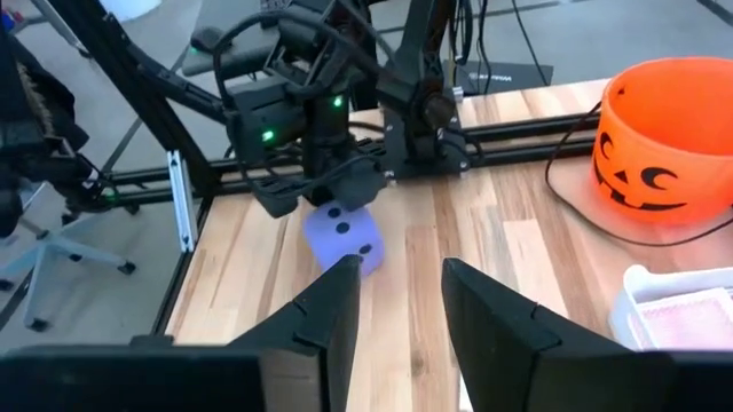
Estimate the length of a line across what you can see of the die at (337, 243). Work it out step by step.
Physical size ~ 8.9 cm
Edges: (313, 255), (377, 224)
Size in pixels = sqrt((377 - 313)**2 + (255 - 224)**2) = 71 px
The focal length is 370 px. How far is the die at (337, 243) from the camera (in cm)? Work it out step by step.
Distance from the camera = focal length * physical size / size in pixels = 370 * 8.9 / 71 = 46.4 cm
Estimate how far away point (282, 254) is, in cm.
53.3
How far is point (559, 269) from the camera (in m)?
0.444
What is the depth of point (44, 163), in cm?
58.3
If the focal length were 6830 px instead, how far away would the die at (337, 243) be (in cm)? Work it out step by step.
Distance from the camera = focal length * physical size / size in pixels = 6830 * 8.9 / 71 = 856.2 cm
